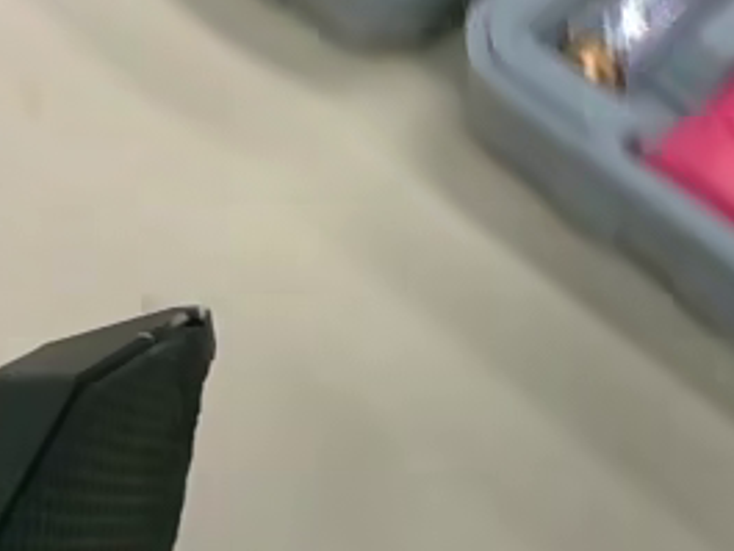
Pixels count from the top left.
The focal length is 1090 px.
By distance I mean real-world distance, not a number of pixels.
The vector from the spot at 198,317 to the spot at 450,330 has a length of 6.2 centimeters.
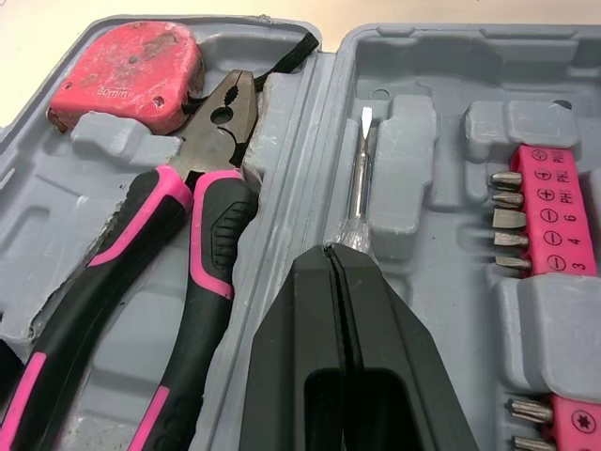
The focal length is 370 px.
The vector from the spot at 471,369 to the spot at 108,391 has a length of 10.1 centimeters.
